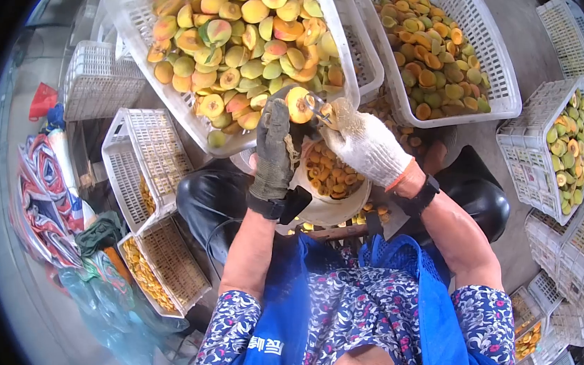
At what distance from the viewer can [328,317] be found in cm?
22.6

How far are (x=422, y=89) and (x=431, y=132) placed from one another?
0.204m

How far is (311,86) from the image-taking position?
43.0cm

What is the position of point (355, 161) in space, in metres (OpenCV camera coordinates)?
(0.080, -0.028, 0.266)

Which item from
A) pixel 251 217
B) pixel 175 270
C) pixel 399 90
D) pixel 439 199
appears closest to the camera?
pixel 439 199

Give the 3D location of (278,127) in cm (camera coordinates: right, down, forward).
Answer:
(-1.8, -7.1, 27.1)

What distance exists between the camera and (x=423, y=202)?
0.777ft

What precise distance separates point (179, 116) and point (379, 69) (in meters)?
0.421

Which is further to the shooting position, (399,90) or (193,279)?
(193,279)

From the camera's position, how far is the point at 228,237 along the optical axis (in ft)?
1.320

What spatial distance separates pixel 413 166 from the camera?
0.834 feet

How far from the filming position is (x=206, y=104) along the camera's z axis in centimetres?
40.4

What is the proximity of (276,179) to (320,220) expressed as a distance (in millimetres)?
338

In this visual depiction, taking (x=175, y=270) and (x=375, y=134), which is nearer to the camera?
(x=375, y=134)

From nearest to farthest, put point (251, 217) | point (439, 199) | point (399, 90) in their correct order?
point (439, 199) → point (251, 217) → point (399, 90)

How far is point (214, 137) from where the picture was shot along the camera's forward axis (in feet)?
1.478

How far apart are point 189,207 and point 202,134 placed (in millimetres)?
163

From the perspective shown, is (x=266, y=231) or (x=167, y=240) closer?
(x=266, y=231)

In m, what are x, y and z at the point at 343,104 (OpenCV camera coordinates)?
(0.064, -0.100, 0.257)

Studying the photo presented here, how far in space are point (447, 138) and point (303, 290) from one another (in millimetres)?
657

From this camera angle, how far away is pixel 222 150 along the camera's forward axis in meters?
0.470

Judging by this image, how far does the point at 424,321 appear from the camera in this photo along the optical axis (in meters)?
0.141

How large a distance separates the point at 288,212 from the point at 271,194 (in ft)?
0.217
